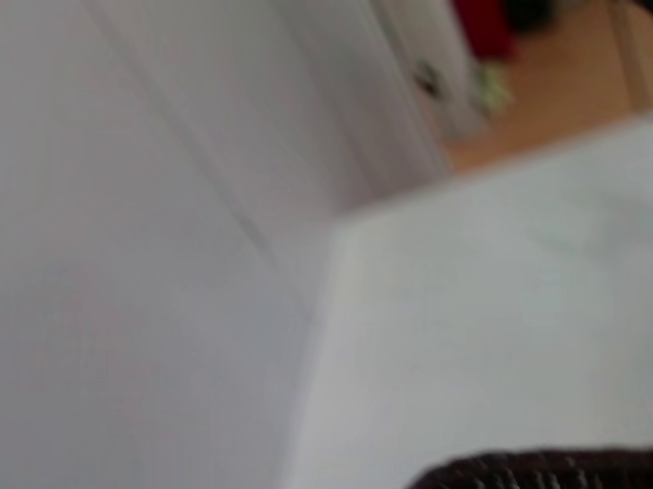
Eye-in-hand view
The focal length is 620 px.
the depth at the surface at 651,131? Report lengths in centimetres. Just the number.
67.8
